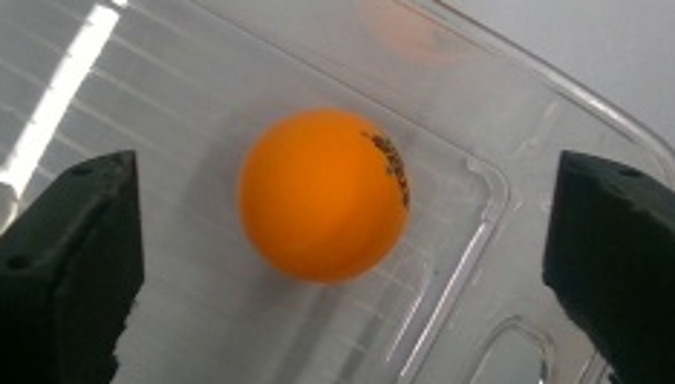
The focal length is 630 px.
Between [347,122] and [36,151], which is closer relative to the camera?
[347,122]

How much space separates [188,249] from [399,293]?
0.061m

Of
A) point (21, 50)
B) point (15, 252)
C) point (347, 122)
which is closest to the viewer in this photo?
point (15, 252)

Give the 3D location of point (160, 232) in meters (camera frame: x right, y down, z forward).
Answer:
(-0.051, 0.011, 0.176)

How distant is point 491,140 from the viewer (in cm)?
18.4

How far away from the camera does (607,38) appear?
18.5 cm

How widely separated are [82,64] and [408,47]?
0.093m

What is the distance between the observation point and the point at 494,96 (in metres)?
0.184

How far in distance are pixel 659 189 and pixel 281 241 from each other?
0.250ft

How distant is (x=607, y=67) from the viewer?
186mm

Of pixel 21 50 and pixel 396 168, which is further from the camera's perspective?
pixel 21 50

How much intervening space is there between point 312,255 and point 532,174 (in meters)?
0.079

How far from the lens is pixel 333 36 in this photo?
178mm

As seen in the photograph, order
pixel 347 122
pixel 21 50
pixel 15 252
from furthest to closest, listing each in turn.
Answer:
pixel 21 50, pixel 347 122, pixel 15 252

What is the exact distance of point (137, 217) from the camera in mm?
96

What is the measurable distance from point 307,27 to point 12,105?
3.42 inches

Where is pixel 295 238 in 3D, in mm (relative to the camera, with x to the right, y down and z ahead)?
(-9, 10, 138)

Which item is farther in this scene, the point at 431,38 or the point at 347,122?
the point at 431,38

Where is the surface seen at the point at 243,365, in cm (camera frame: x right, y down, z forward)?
(-2.7, 4.9, 18.0)

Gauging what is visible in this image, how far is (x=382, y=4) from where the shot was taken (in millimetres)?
179

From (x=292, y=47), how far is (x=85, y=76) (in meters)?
0.060

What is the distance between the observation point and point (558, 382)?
189 millimetres

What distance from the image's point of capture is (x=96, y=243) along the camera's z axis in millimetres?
78
